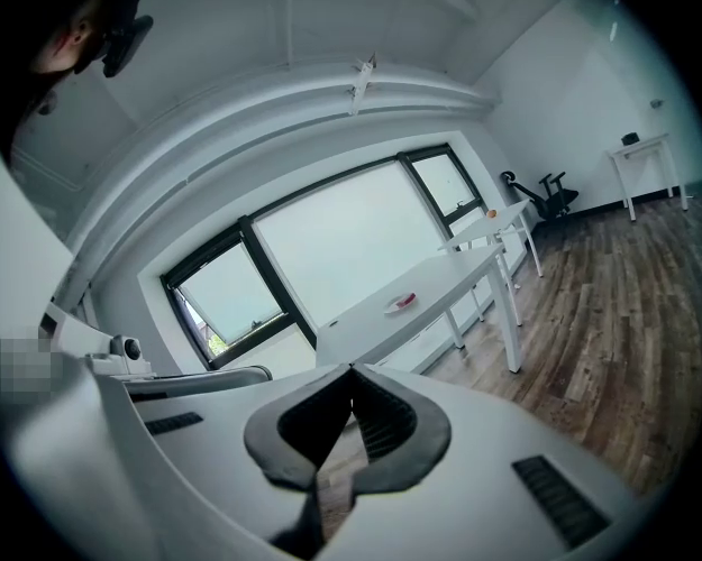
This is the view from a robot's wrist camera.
[request] Next, the distance between the spot at pixel [351, 261] and the plate located at [403, 301].
[reply] 26.2 inches.
[request] Next, the distance between the spot at pixel [299, 276] and the spot at pixel [279, 220].
[reply] 16.0 inches.
[request] Next, the distance between the spot at pixel [244, 306] and the spot at pixel [362, 278].
[reply] 32.7 inches.
[request] Next, the distance between the spot at pixel [379, 195] and the spot at pixel [288, 276].
[reply] 35.8 inches.
[request] Quick one: depth of the plate located at [403, 301]?
[reply] 22.2 inches.
[request] I'd like the distance from the camera to the spot at pixel [362, 278].
[reply] 46.9 inches.
[request] How far back from the lens is the spot at pixel [244, 306]?
[reply] 39.9 inches.
